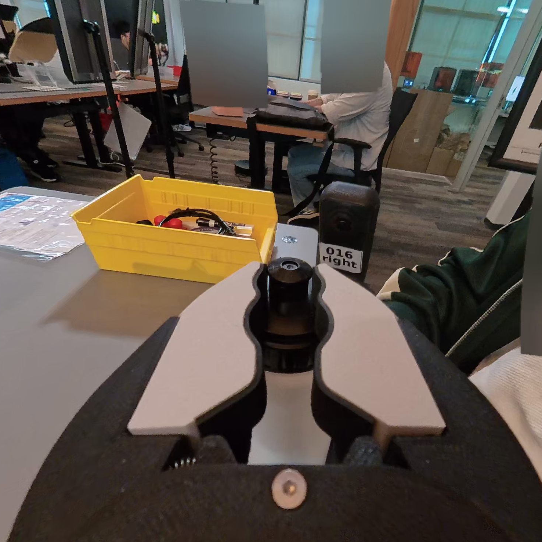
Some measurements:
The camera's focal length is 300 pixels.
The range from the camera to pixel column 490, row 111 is 3.12 m.
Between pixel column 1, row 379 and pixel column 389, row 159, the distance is 4.55 m.
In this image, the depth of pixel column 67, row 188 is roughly 2.66 m.
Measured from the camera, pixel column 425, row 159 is 4.01 m away.
